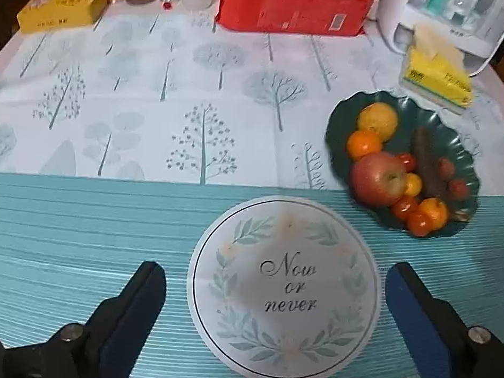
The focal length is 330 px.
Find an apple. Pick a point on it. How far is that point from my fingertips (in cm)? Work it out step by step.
Where the fingertips would meet: at (270, 265), depth ~ 13.1 cm
Apple: at (378, 176), depth ~ 34.2 cm
Forward = object depth - fingertip depth = 34.2 - 13.1 = 21.1 cm
Right of the fingertips ~ 11.6 cm
Down from the fingertips ~ -3.9 cm
Distance = sqrt(forward**2 + right**2 + down**2) = sqrt(21.1**2 + 11.6**2 + (-3.9)**2) = 24.4 cm
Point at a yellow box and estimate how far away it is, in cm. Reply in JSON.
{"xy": [77, 6], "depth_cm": 47.8}
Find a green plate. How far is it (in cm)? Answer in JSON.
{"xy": [413, 116], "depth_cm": 47.9}
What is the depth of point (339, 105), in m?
0.442
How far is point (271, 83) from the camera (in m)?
0.488
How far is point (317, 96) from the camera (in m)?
0.486
